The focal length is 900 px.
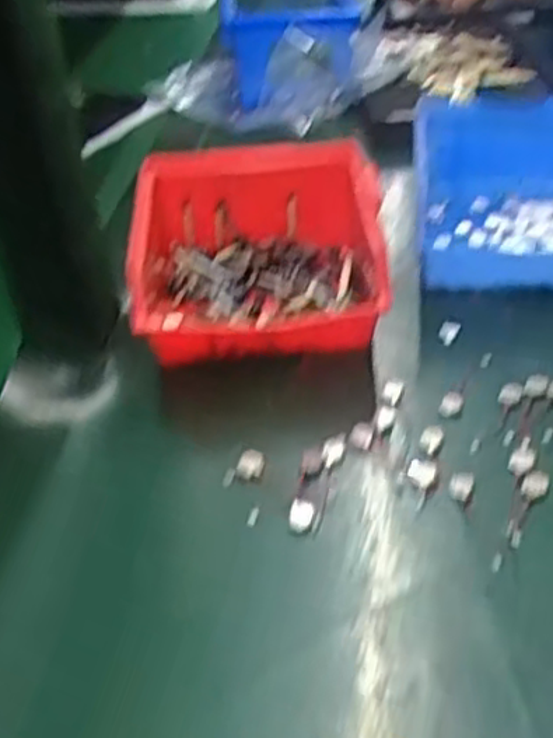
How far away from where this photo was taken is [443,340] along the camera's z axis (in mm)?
456

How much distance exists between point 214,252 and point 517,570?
0.855 ft

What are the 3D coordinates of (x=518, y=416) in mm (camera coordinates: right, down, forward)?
(109, 21, 401)

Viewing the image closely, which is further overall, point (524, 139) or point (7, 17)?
point (524, 139)

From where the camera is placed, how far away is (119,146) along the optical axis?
72.7 centimetres

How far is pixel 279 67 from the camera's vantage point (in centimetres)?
67.3

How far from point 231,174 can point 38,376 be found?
155 mm

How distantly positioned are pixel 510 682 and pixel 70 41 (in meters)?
0.891

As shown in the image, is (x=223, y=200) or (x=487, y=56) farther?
(x=487, y=56)

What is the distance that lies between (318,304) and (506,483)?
0.151 metres

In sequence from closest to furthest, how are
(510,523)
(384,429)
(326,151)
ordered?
(510,523), (384,429), (326,151)

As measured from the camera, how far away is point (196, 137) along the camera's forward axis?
0.716m

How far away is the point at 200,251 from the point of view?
50.8cm

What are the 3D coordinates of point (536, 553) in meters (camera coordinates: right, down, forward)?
(0.099, 0.070, 0.342)

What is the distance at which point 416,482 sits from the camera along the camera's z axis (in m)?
0.377

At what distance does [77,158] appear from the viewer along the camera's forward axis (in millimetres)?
419

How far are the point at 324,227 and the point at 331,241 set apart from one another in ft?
0.035

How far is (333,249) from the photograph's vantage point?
515mm

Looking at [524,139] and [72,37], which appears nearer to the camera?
[524,139]

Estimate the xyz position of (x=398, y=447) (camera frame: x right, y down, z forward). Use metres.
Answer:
(0.053, 0.034, 0.393)

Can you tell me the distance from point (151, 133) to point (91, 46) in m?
0.341

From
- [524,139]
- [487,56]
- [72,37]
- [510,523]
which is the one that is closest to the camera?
[510,523]

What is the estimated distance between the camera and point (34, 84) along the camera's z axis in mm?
380
